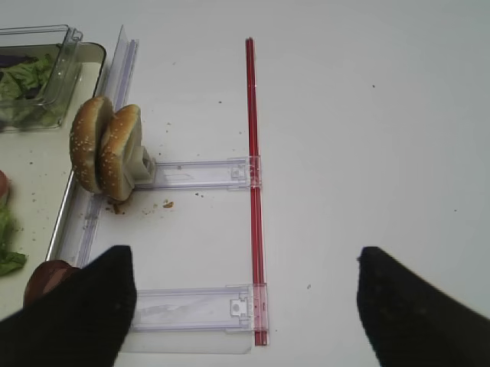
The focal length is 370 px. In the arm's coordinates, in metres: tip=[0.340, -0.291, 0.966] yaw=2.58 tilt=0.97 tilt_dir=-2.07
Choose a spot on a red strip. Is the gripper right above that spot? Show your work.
Red strip: pixel (257, 242)
Spot straight below the gripper: (266, 365)
Error right in the picture ~ -0.005 m
Error up in the picture ~ 0.103 m
Picture right, in the arm's axes = (cos(yaw), sin(yaw)) = (cos(2.58), sin(2.58)) = (-0.846, 0.533)
Picture up, in the arm's axes = (-sin(yaw), cos(yaw)) = (-0.533, -0.846)
Move = error right * picture right + error up * picture up = -0.005 * (-0.846, 0.533) + 0.103 * (-0.533, -0.846) = (-0.051, -0.090) m
Target = tip + move = (0.340, -0.291) + (-0.051, -0.090) = (0.289, -0.381) m
Length of the move = sqrt((-0.051)**2 + (-0.090)**2) = 0.103 m
Lined up (within 0.02 m)? 0.103 >= 0.02, so no
